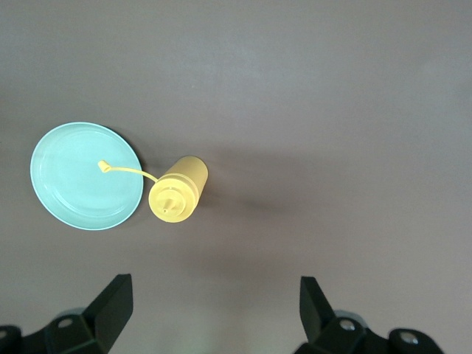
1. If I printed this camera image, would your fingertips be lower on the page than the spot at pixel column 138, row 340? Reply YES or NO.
NO
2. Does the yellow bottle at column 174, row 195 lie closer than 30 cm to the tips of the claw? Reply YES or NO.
YES
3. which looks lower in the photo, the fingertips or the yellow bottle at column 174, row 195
the fingertips
